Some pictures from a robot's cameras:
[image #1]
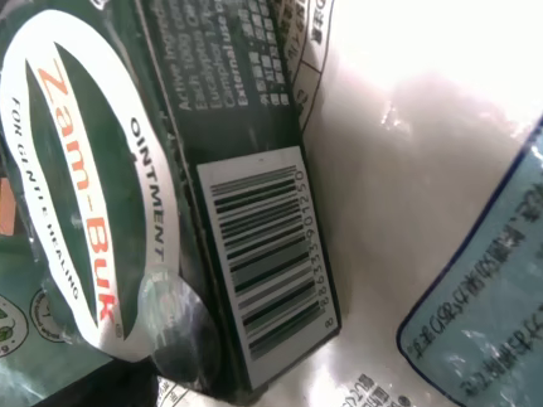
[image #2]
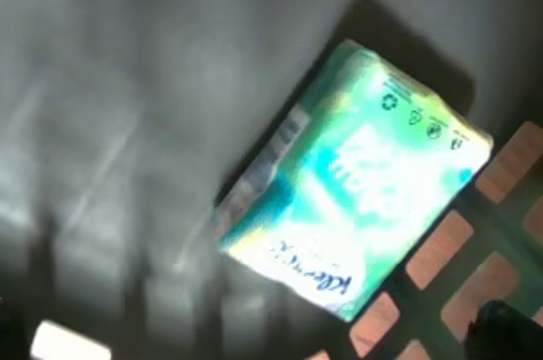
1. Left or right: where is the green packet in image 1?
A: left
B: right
A
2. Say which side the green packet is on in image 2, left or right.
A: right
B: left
A
